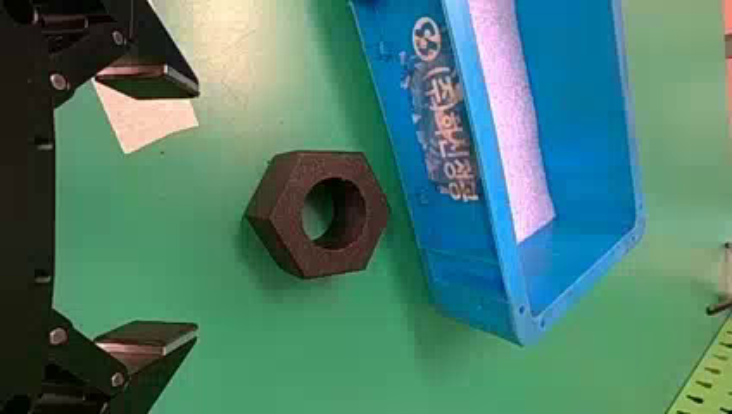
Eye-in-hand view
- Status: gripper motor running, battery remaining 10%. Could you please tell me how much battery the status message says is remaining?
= The status message says 10% of the battery is remaining.
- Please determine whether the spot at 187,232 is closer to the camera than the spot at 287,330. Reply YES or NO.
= YES
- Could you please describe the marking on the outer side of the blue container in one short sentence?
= It has pale Korean lettering with a round logo at one end, and the print looks worn.
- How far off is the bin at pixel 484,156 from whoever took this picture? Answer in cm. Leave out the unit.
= 25.6
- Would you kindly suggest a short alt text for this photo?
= Dark hexagonal nut beside a blue bin
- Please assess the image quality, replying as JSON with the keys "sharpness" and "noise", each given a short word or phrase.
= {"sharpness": "somewhat soft", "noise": "grainy"}
